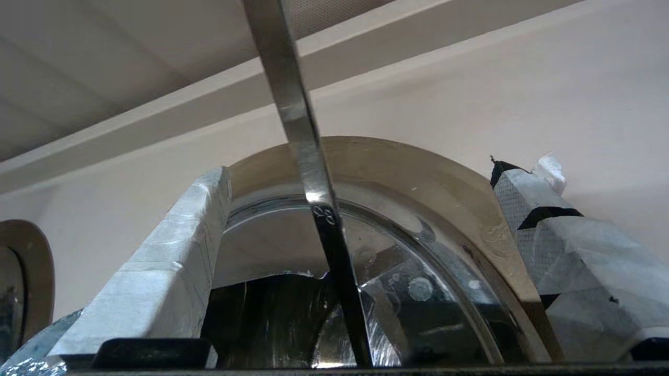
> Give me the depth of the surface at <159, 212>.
It's about 30 cm away.
